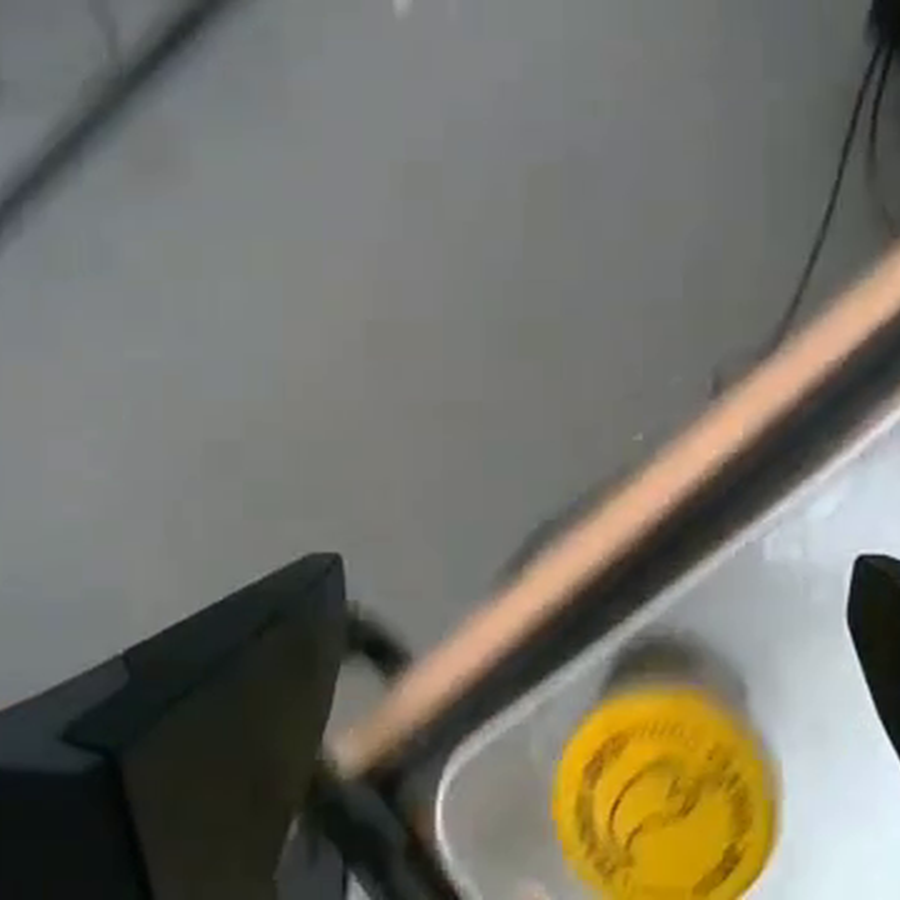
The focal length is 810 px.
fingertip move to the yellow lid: Right 1.8 centimetres / down 7.2 centimetres / forward 4.0 centimetres.
